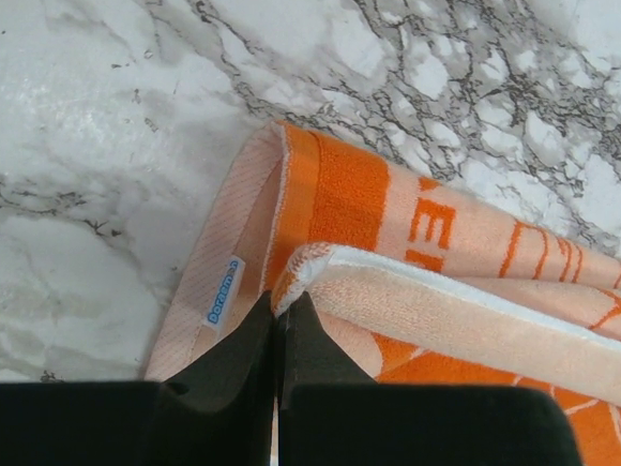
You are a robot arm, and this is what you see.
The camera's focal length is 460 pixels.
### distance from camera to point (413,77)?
~24.2 cm

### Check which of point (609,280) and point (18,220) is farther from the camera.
point (609,280)

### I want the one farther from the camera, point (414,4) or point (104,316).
point (414,4)

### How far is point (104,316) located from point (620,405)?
~30.7 cm

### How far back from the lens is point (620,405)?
~28.9 cm

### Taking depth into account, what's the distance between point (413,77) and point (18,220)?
~19.4 cm

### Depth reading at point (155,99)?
~19.4 cm

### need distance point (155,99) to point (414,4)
~13.9 cm

